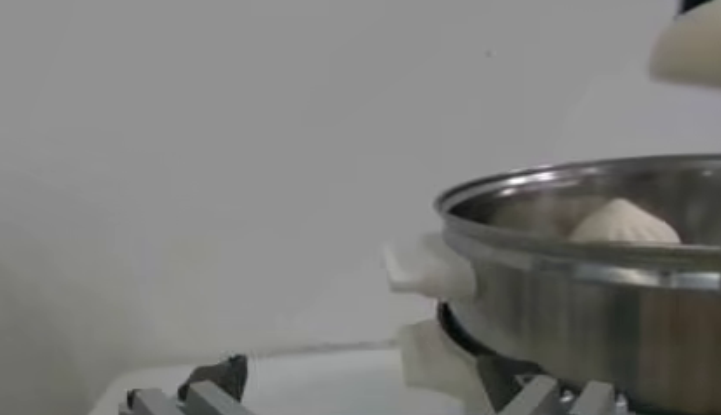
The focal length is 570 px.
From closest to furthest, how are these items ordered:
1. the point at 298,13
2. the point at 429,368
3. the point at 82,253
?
1. the point at 429,368
2. the point at 298,13
3. the point at 82,253

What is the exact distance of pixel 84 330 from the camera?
0.685m

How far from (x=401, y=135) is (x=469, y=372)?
1.221ft

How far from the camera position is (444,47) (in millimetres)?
629

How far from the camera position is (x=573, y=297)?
0.249 metres

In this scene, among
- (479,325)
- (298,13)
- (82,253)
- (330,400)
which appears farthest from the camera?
(82,253)

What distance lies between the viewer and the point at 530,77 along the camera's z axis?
637 millimetres

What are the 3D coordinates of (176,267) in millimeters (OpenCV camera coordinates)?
(-220, 72, 672)

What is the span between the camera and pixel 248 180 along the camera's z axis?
25.76 inches

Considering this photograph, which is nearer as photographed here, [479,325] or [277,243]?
[479,325]

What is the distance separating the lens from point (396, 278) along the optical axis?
0.312 meters

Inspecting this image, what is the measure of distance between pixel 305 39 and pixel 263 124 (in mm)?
103

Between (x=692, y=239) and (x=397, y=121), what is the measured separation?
1.031 feet

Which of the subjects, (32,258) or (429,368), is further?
(32,258)

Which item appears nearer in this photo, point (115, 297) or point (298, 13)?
point (298, 13)

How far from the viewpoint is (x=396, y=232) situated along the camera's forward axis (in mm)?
669

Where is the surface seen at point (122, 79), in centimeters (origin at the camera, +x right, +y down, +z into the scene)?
(-26.6, -14.2, 63.0)

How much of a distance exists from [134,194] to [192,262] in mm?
103

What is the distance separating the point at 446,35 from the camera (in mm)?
626

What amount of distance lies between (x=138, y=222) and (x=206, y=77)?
18.7cm

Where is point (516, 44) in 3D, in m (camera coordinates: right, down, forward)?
(0.167, -0.174, 0.630)

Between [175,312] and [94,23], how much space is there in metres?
0.341

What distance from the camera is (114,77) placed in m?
0.630
